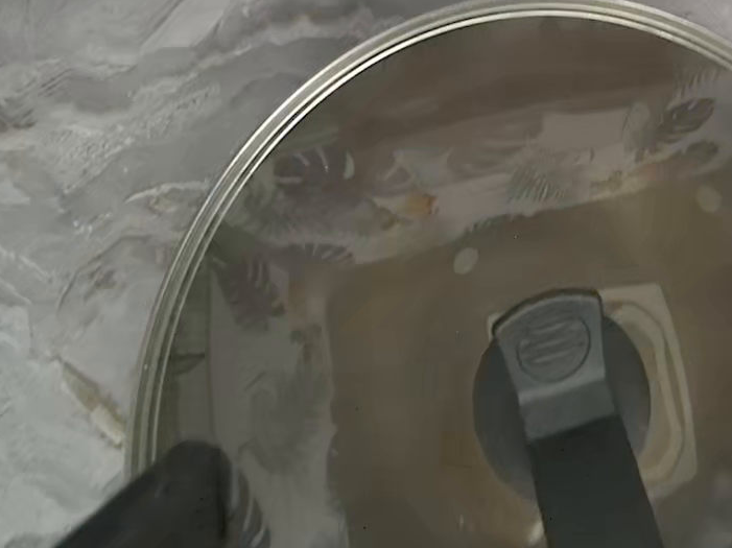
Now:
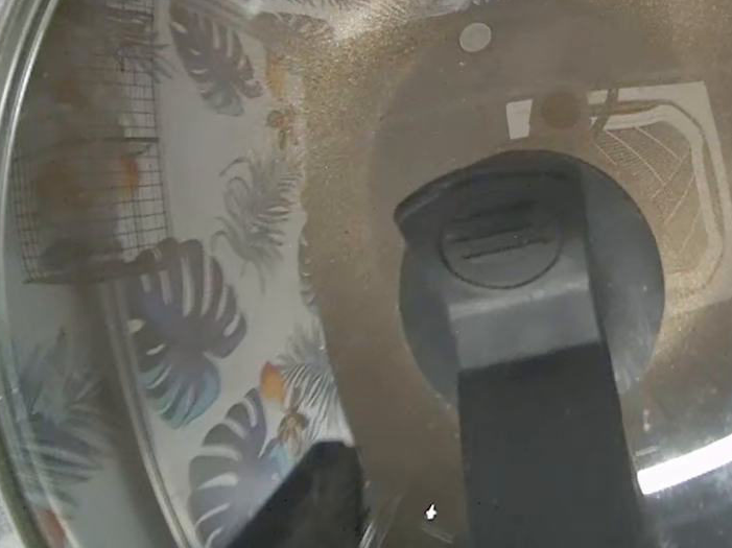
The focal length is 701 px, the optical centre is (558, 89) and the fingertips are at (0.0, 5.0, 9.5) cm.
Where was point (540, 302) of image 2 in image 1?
[579, 387]
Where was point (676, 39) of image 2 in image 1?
[632, 249]
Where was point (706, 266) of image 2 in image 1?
[669, 458]
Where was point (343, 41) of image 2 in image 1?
[359, 266]
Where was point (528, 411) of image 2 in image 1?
[582, 464]
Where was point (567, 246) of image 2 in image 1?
[593, 346]
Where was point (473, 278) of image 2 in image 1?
[536, 373]
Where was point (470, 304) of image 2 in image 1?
[533, 391]
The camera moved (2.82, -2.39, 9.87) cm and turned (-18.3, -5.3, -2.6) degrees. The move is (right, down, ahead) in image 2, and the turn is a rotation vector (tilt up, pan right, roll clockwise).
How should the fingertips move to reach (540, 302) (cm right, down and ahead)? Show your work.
In image 1: (579, 387)
Lens distortion: small, but non-square pixels can throw off triangulation
Depth ≈ 13.8 cm
Right of the camera ≈ -0.4 cm
Down from the camera ≈ 3.9 cm
Offset = (right, down, depth) - fingertips = (-0.4, 3.9, 13.8) - (0.0, 5.0, 9.5) = (-0.4, -1.1, 4.3) cm
Would the fingertips close on that exact spot? no
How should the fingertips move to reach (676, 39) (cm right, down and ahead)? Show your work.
In image 1: (632, 249)
Lens distortion: small, but non-square pixels can throw off triangulation
Depth ≈ 26.4 cm
Right of the camera = (x - centre x) * depth / focal length = (676 - 558) * 26.4 / 701 = 4.4 cm
Down from the camera = (y - centre y) * depth / focal length = (39 - 89) * 26.4 / 701 = -1.9 cm
Offset = (right, down, depth) - fingertips = (4.4, -1.9, 26.4) - (0.0, 5.0, 9.5) = (4.4, -6.9, 16.9) cm
Would the fingertips close on that exact spot? no
